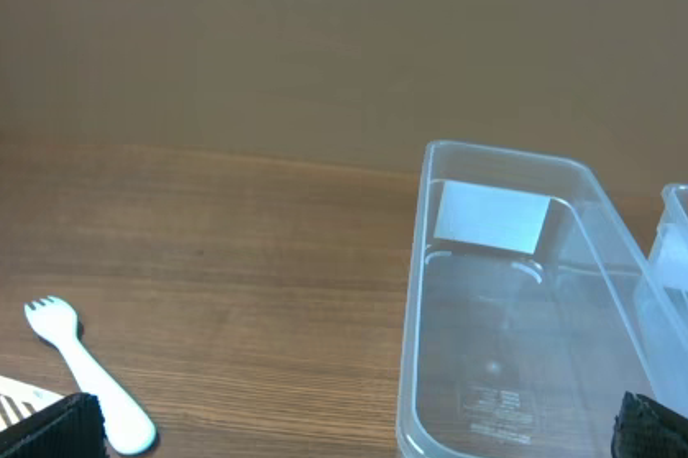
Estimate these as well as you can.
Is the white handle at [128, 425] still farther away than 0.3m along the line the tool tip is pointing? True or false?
False
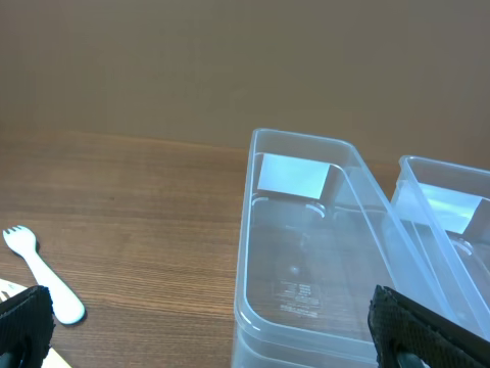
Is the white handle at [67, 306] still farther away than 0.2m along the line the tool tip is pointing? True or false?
False
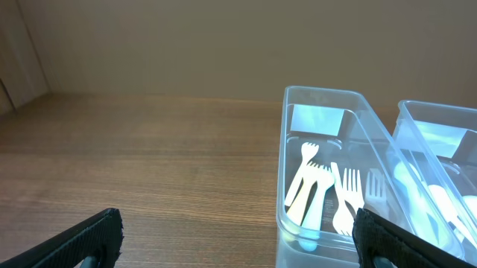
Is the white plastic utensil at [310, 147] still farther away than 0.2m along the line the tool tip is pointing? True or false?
True
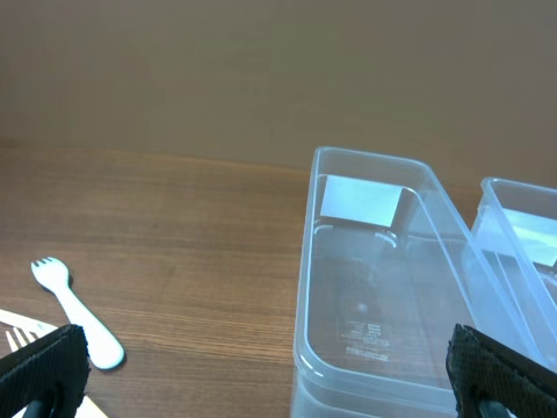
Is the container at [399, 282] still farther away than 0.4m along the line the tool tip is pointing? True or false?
False
